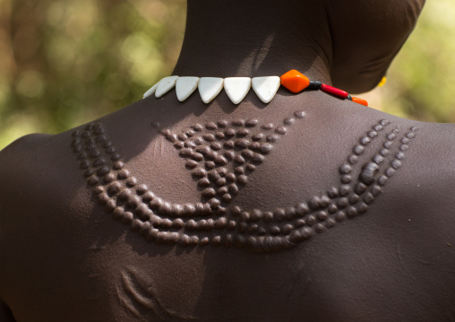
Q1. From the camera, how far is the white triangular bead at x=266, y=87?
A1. 50.6 centimetres

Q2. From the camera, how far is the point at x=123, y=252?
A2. 48.7 centimetres

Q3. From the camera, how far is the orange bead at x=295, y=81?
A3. 50.6 centimetres

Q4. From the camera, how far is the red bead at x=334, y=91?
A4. 52.0 centimetres

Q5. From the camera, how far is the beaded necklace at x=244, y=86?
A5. 50.8 centimetres

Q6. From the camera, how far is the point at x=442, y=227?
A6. 45.5 centimetres

